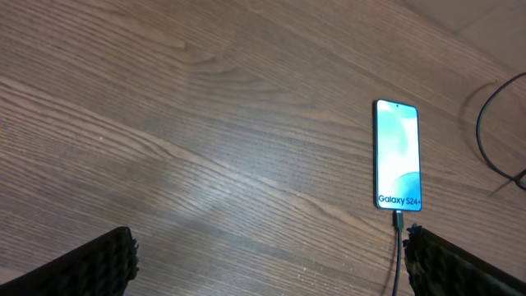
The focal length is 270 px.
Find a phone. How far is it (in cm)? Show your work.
Position in the image: (397, 142)
Endpoints: (396, 102), (398, 209)
Apparent size = √((398 − 396)² + (209 − 102)²) = 107 px
Real size ≈ 15.5 cm
Distance = focal length × real size ÷ apparent size = 270 × 15.5 ÷ 107 = 39.1 cm
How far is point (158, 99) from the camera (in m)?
0.306
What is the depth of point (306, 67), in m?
0.373
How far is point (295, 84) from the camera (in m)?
0.363
